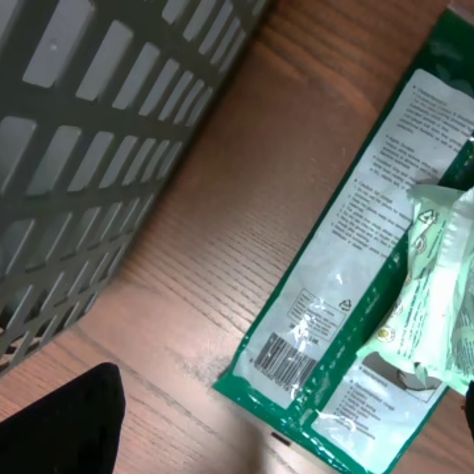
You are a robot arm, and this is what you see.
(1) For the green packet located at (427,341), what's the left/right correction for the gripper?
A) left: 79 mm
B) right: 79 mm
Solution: B) right: 79 mm
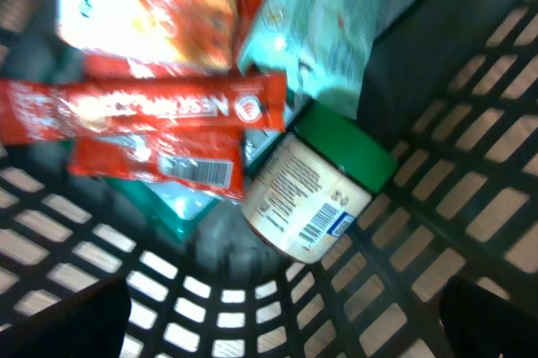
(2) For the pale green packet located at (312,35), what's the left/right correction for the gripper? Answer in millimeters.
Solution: right: 18 mm
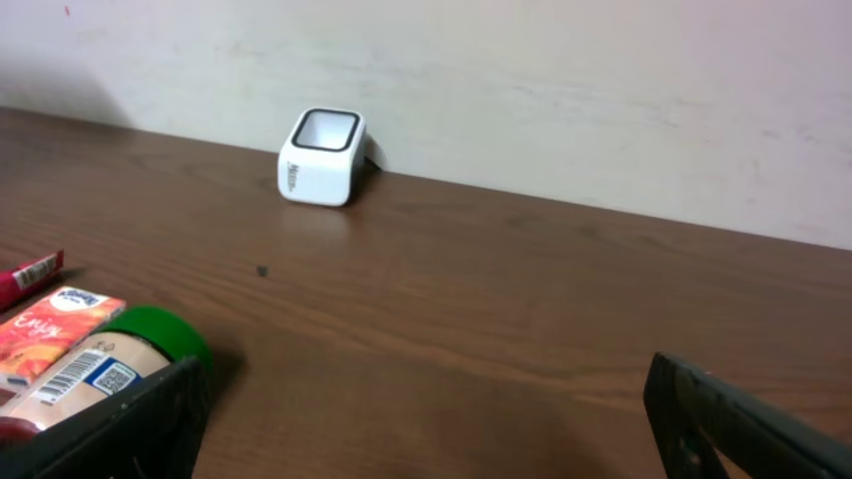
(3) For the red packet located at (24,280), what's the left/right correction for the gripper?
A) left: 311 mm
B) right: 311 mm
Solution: A) left: 311 mm
